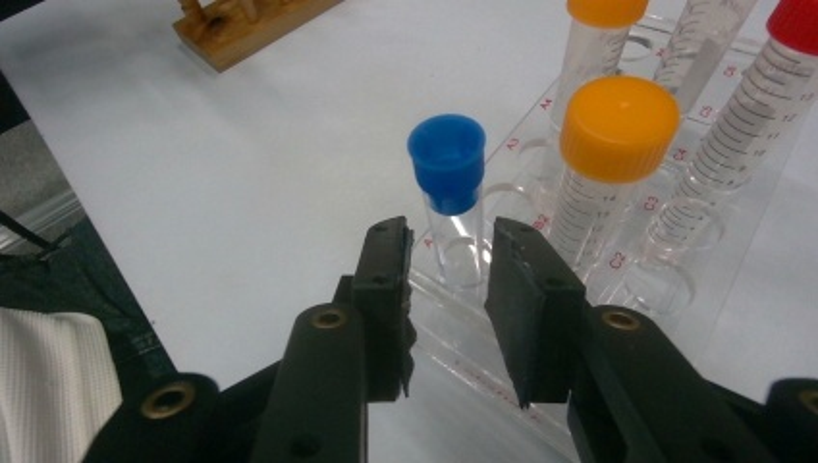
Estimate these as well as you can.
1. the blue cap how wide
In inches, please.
0.5 in
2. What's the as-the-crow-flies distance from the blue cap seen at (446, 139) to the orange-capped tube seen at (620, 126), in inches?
1.3 in
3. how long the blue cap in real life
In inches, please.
0.8 in
